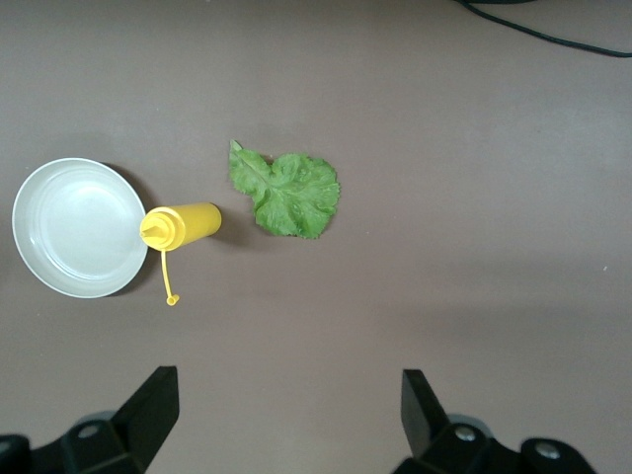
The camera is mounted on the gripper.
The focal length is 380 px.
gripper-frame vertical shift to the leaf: up 0.081 metres
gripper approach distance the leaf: 0.367 metres
